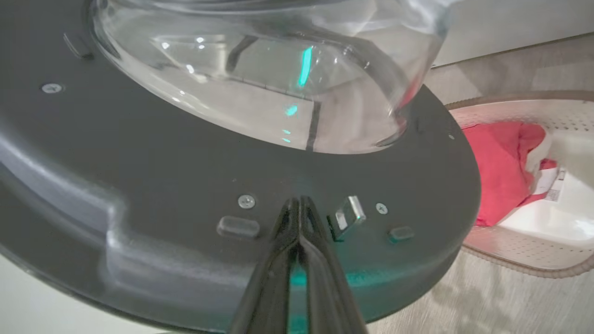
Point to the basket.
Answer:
(519, 260)

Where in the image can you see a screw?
(246, 201)

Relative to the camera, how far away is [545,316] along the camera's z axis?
364 mm

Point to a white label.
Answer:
[555, 185]

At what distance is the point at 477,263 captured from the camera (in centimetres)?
47.9

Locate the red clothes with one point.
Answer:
(497,171)

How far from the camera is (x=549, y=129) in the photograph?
0.318m

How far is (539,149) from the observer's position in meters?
0.329

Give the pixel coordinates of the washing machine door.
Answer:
(153, 163)

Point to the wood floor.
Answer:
(464, 306)
